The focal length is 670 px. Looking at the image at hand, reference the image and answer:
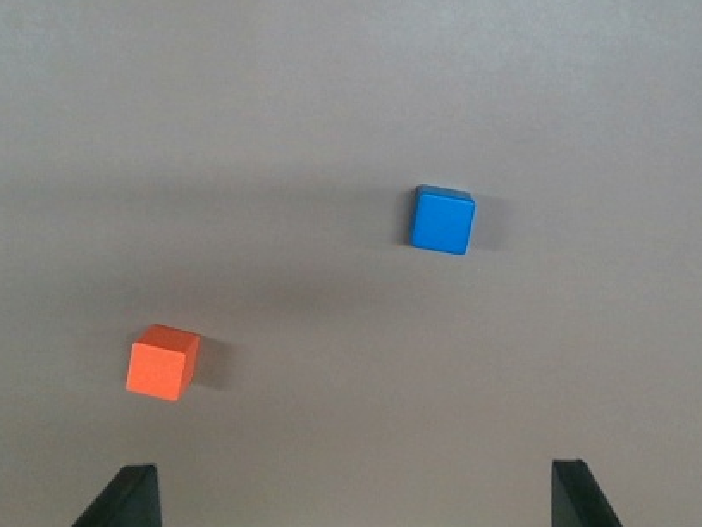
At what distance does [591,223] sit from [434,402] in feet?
0.778

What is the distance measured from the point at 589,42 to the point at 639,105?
0.246 ft

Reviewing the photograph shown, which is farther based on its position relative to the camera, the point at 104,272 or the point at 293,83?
the point at 104,272

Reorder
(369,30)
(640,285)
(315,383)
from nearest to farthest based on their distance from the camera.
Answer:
(369,30), (640,285), (315,383)

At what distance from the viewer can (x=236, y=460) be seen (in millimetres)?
715

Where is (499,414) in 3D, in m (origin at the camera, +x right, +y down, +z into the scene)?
(0.152, 0.153, 0.678)

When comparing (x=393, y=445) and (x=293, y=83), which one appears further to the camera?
(x=393, y=445)

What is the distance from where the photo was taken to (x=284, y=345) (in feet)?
2.218

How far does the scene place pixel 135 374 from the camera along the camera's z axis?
64.0 cm

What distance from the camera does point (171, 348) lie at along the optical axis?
638 mm

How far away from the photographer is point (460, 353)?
26.13 inches

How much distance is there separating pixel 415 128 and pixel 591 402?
32.8 centimetres

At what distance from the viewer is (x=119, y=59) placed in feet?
2.017

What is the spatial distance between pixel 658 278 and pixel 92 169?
55.3 centimetres

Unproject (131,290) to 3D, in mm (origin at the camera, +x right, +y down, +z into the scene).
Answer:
(-215, 25, 674)

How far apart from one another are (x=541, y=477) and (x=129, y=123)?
54.2cm

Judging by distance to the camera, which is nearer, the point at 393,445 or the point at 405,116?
the point at 405,116

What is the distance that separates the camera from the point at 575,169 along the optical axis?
60.7 centimetres

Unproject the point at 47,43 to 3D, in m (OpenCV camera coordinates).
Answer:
(-0.276, -0.201, 0.616)

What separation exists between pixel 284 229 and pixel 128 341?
0.653 ft

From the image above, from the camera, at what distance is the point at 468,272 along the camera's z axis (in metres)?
0.641

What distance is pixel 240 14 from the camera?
595 millimetres

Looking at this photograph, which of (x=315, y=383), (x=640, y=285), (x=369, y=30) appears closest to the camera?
(x=369, y=30)
